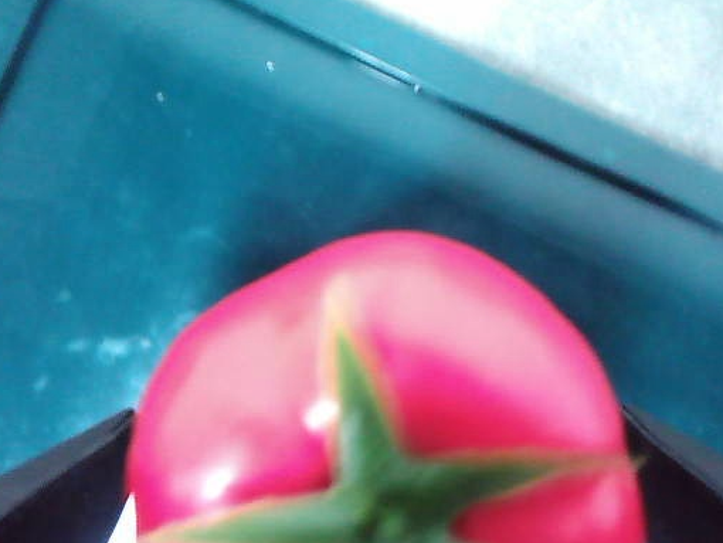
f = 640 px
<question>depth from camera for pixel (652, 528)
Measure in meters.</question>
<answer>That's 0.107 m.</answer>
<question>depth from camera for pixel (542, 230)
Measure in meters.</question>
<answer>That's 0.137 m.</answer>
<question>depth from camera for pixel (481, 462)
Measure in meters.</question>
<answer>That's 0.076 m.</answer>
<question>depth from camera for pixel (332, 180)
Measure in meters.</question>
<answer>That's 0.140 m.</answer>
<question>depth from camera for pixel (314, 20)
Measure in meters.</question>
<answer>That's 0.139 m.</answer>
